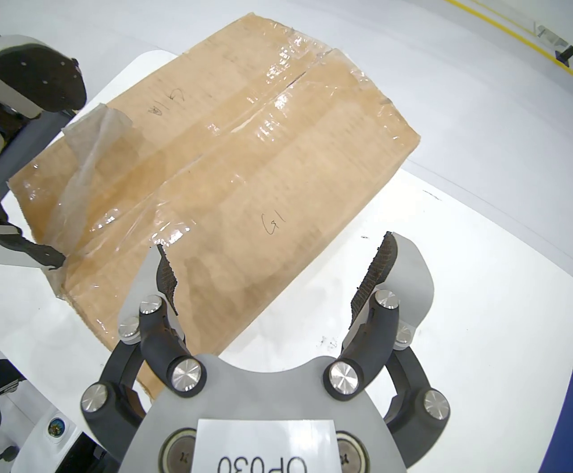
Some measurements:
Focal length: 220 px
* **nearer of pixel 160,385 and pixel 399,94:** pixel 160,385
* **pixel 481,179 vs pixel 386,190 depth delta (inches):** 27.0
* **dist pixel 486,165 to pixel 68,242 (inches):** 64.4
* **pixel 435,281 z distance from camera (inches):** 12.7
